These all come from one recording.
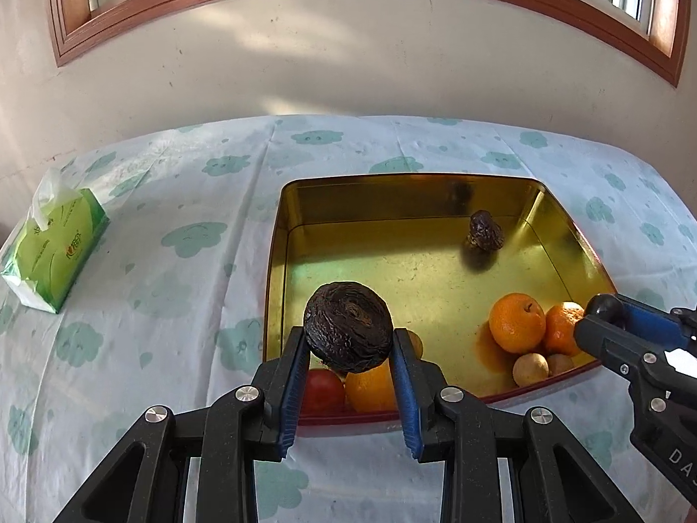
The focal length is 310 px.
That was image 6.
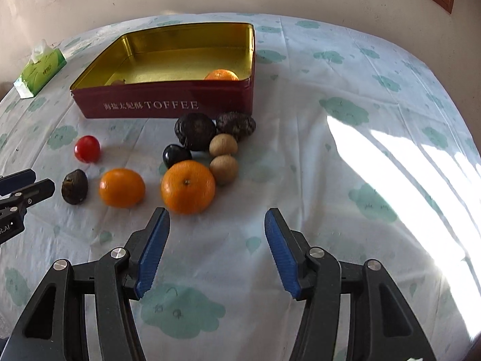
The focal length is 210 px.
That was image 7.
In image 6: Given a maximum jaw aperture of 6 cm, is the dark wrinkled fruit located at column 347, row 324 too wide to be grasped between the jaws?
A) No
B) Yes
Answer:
A)
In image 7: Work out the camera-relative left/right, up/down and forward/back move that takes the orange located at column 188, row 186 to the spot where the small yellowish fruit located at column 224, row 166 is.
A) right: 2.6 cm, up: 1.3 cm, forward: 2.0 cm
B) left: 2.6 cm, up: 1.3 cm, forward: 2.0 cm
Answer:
A)
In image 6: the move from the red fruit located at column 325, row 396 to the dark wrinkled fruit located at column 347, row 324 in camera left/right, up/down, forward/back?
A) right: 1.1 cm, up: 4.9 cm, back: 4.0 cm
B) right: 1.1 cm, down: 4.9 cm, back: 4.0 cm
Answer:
A)
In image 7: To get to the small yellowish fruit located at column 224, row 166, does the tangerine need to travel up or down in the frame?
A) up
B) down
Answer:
B)
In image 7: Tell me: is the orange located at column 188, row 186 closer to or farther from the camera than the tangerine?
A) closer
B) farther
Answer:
A)
